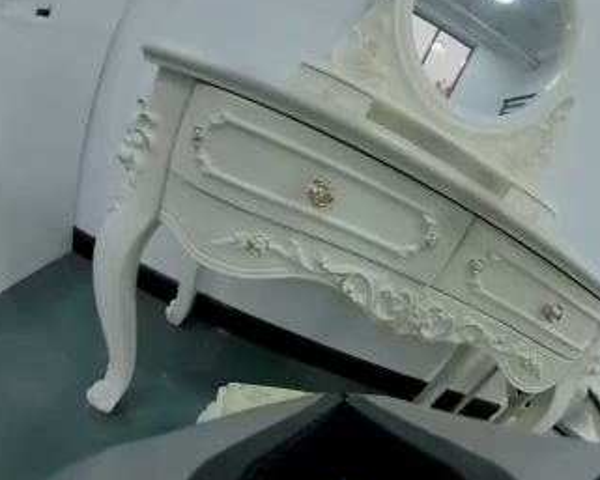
Say which is more distant from the camera: pixel 176,135 or pixel 483,408. Tell me briefly. -> Pixel 483,408 is further away.
How much distance separates the camera from the dressing table near 365,228? (in centimeters) Tell me briefly. -> I'd say 35.1 cm.
how far pixel 180,27 from the dressing table near 365,228
(in centimeters) Tell me briefly. -> ~78.1 cm
I want to know how far pixel 85,157 is from pixel 565,84. (in centimeters) Tell me briefly. -> ~147.6 cm
Please give distance of pixel 483,408 from pixel 176,135. (in centimeters) Tell me briefly. -> roughly 143.0 cm
Is it pixel 180,27 or pixel 85,157 that's closer to the camera? Tell me briefly. -> That's pixel 180,27.
Now find how far pixel 387,309 is from pixel 443,94. (in centimeters) Tell me briefly. -> Approximately 55.9 cm.
